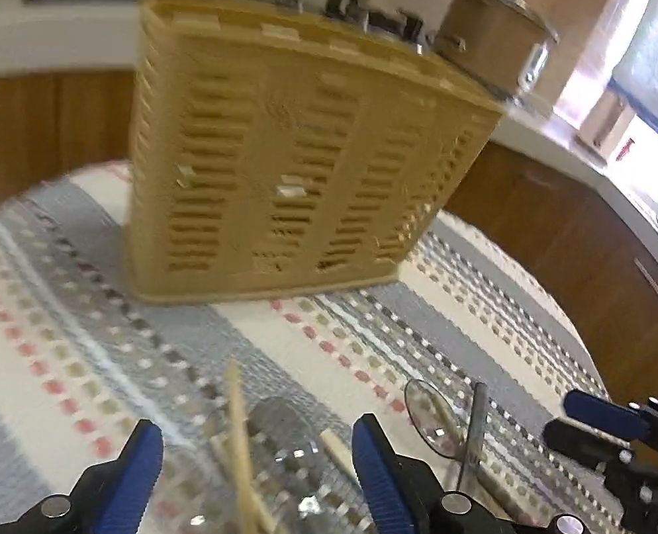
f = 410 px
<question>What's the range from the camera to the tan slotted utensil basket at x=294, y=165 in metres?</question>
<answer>0.172 metres</answer>
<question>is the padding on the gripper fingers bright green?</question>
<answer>no, it's blue</answer>
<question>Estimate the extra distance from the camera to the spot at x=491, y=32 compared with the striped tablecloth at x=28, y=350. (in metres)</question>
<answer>0.609 metres</answer>
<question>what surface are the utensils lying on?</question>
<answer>They're on a table covered with a striped, woven-looking cloth.</answer>
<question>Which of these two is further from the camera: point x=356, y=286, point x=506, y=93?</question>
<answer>point x=506, y=93</answer>
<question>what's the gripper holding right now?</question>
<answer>nothing that I can see</answer>
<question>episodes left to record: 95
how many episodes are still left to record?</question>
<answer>95 episodes</answer>
